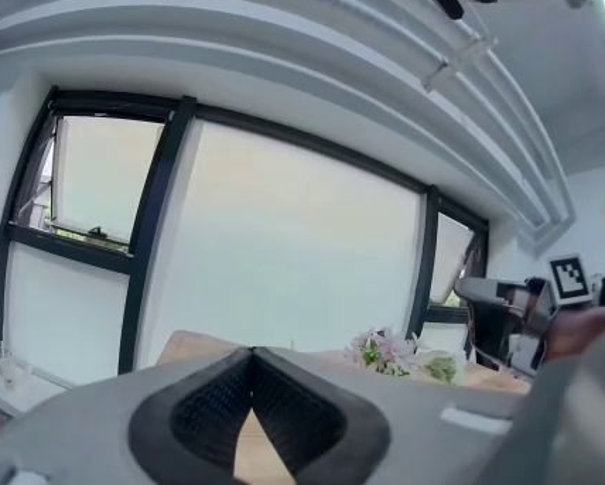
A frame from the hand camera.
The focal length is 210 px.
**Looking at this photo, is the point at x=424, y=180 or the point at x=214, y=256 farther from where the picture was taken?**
Probably the point at x=424, y=180.

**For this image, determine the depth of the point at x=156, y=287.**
Depth: 0.880 m.

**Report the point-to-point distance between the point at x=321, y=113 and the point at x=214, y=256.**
Roughly 0.891 m in a straight line.

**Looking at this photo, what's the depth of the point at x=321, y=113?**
0.983 m from the camera.

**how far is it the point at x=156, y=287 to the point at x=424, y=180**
They're about 1.813 m apart.

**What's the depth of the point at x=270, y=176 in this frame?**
It's roughly 1.128 m from the lens.

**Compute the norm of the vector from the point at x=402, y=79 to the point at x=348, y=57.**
My estimate is 0.297 m.

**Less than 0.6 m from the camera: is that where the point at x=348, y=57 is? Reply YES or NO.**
NO

